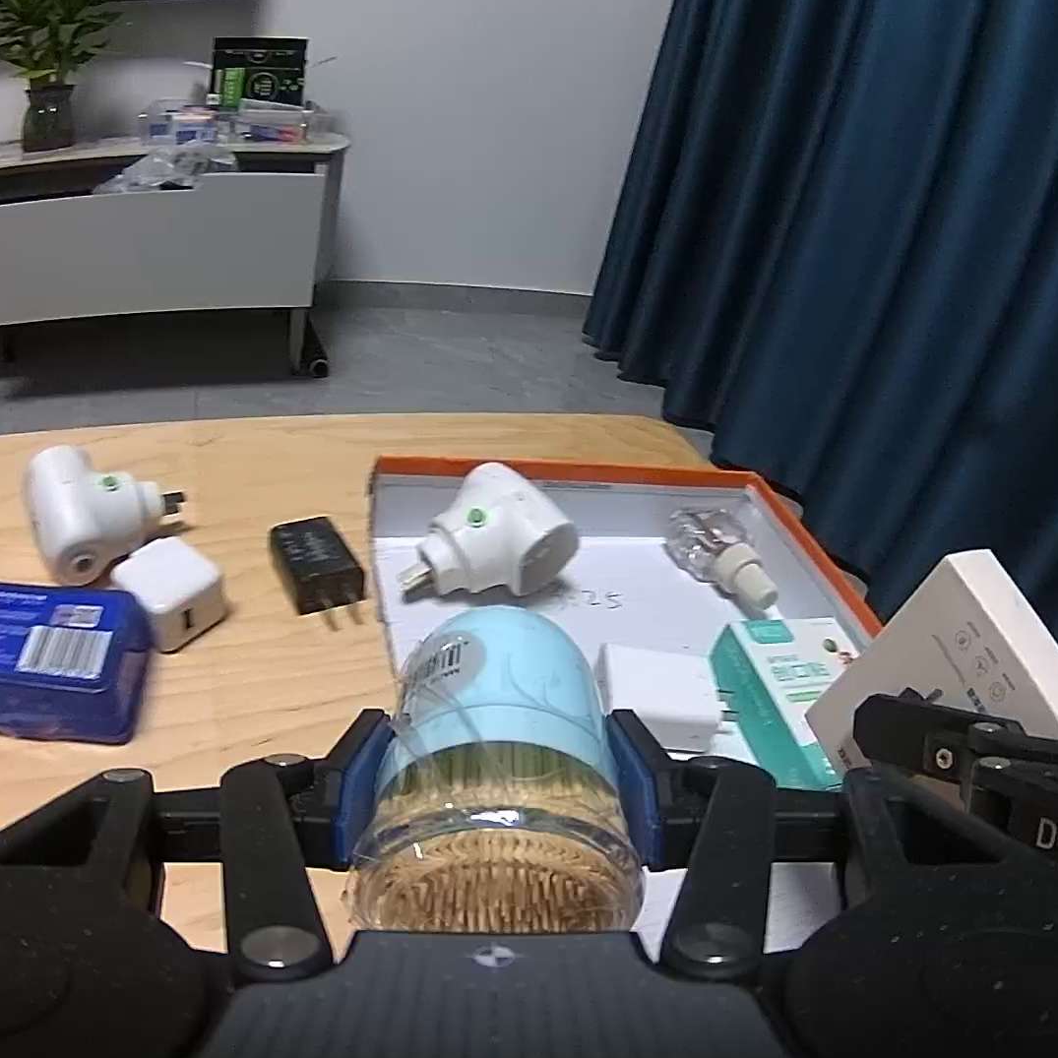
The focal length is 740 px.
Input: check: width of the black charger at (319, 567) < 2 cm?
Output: no
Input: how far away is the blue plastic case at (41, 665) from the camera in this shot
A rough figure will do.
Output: around 23 cm
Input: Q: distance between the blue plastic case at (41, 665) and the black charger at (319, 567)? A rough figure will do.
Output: around 13 cm
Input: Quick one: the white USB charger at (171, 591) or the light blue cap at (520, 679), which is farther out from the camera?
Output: the white USB charger
